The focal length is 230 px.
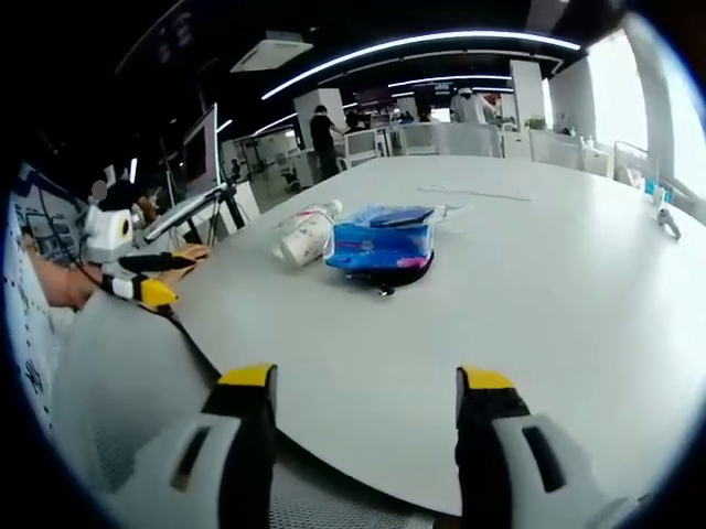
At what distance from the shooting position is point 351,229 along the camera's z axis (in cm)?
31.5

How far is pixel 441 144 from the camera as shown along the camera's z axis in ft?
4.34

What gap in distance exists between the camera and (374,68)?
4150 millimetres

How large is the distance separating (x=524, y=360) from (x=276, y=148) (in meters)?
6.34

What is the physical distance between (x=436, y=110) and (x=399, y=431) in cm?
336.9

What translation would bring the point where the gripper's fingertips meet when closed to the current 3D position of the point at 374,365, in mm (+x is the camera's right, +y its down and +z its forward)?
(-1, 33, 68)

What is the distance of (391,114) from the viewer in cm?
313.3

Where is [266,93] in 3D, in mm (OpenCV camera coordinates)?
(-2263, -4115, 3935)

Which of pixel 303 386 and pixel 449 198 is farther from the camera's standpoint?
pixel 449 198

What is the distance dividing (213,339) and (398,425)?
0.25m

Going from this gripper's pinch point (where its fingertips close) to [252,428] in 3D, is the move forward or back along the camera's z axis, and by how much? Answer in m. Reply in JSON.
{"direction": "back", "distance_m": 0.069}

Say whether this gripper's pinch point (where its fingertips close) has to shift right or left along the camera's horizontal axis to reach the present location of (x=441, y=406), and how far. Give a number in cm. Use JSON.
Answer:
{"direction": "right", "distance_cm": 5.0}

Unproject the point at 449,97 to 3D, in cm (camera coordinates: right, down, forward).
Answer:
(122.7, -241.2, 244.7)

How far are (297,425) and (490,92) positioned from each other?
6304mm

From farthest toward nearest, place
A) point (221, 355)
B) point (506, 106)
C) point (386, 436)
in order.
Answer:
1. point (506, 106)
2. point (221, 355)
3. point (386, 436)

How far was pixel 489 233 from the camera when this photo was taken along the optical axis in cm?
33.9

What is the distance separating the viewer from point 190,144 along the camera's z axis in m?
0.55

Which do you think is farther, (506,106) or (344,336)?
(506,106)

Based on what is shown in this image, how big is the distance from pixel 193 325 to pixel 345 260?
10.43 inches

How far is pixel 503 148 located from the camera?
2.28 m

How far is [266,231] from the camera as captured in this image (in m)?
0.54

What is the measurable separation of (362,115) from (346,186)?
2.63 m

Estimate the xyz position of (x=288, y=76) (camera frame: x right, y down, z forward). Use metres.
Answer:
(-1.604, -4.141, 3.529)

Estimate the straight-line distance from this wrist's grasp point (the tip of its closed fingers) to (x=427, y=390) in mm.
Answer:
70

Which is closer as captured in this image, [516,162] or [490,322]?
[490,322]

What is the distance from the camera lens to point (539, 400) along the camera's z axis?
0.399 ft

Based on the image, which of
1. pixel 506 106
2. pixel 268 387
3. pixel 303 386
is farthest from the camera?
pixel 506 106
